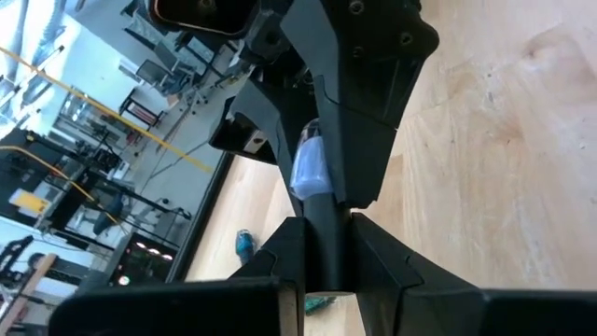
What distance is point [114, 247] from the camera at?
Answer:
2.28 meters
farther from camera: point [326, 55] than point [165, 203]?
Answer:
no
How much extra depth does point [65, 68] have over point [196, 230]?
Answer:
3.62 meters
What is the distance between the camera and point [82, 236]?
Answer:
2.31 meters
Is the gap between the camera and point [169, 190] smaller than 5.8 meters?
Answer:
yes
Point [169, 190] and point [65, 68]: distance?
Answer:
2.32 meters
